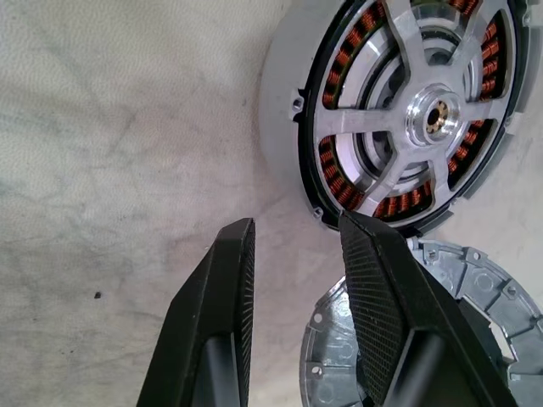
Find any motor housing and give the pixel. [293, 127]
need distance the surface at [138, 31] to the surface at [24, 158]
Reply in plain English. The surface at [24, 158] lies at a distance from the surface at [138, 31] of about 4.7 centimetres.
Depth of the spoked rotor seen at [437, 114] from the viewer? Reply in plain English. The photo places the spoked rotor seen at [437, 114] at a depth of 11.7 centimetres.
